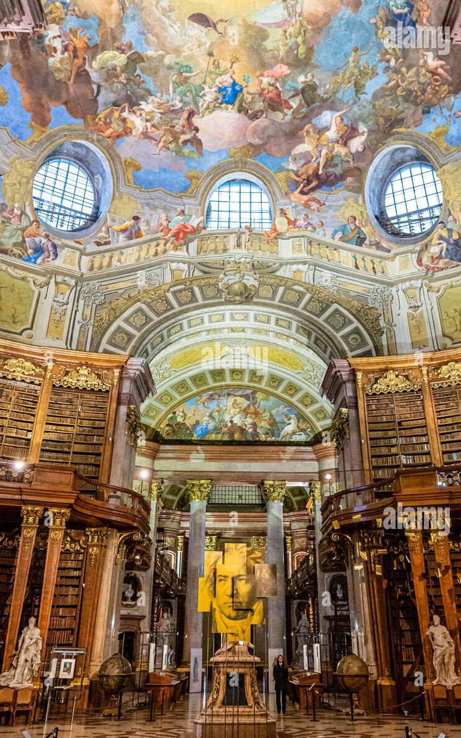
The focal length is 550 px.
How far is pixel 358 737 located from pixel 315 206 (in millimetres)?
14677

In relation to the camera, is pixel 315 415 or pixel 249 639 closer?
pixel 249 639

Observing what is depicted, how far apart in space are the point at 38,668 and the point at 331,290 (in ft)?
42.4

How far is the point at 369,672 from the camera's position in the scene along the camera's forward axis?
11988 millimetres

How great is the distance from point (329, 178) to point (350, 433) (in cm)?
812

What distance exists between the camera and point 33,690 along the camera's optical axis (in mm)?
10098

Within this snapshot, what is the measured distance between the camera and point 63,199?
17432 mm

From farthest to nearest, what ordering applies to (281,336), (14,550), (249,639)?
(281,336), (14,550), (249,639)

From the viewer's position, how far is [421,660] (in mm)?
12258

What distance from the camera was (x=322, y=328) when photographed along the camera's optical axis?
57.9 ft

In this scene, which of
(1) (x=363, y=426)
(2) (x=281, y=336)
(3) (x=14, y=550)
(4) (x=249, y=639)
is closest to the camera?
(4) (x=249, y=639)

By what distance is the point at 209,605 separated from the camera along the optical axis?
24.6ft

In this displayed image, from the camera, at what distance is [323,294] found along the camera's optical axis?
57.8 feet

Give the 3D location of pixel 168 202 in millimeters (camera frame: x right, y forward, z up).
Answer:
(-2017, 18054, 5388)

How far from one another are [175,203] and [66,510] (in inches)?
421

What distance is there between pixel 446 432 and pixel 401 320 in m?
3.80

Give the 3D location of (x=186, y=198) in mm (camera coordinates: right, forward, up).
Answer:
(-1445, 18149, 5537)

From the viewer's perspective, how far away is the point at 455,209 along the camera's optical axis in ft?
52.4

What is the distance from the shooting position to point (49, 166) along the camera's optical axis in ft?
56.7

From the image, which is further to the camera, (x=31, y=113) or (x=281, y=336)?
(x=281, y=336)

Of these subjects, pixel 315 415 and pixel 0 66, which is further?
pixel 315 415

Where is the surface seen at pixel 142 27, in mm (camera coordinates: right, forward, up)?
(-2572, 16561, 10034)

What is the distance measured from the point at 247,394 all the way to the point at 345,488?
364 inches
